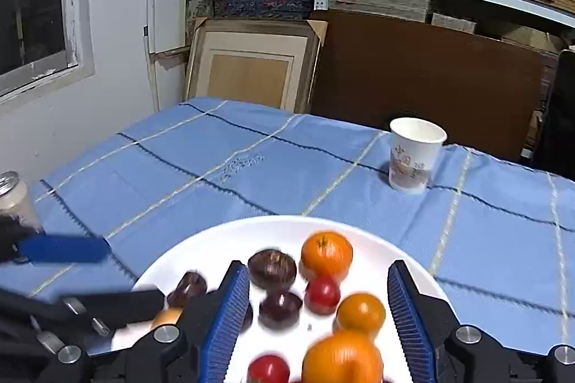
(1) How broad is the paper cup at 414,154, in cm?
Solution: 6.1 cm
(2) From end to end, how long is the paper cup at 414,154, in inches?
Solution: 4.0 in
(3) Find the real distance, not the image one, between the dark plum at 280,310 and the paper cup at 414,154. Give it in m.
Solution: 0.252 m
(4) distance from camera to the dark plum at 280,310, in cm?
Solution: 25.0 cm
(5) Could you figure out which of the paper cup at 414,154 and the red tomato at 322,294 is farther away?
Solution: the paper cup
